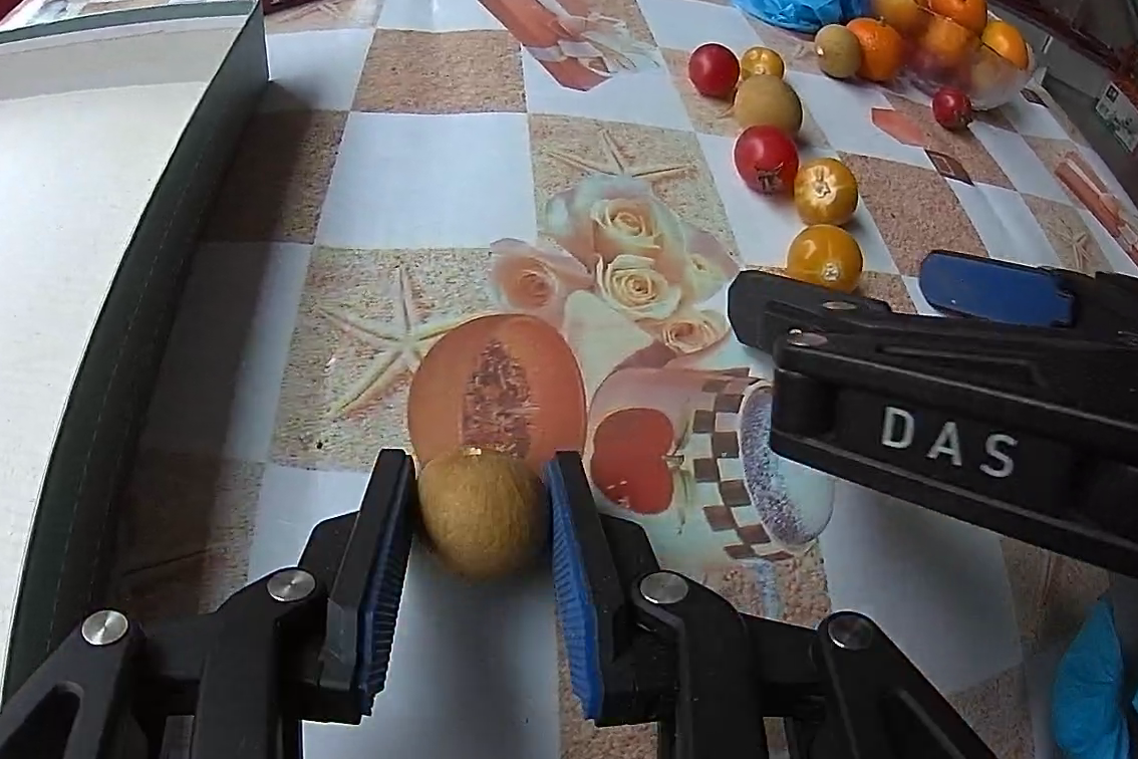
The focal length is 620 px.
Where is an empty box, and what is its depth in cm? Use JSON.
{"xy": [154, 248], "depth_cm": 13.1}
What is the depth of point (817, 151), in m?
0.21
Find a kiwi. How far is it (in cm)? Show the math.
Pixel: (480, 511)
Edges: (474, 448), (491, 579)
Apparent size = sqrt((491 - 474)^2 + (579 - 448)^2) = 132 px
Actual size ≈ 2.4 cm
Depth = focal length * actual size / apparent size = 620 * 2.4 / 132 = 11.3 cm
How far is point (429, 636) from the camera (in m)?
0.11
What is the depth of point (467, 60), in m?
0.23
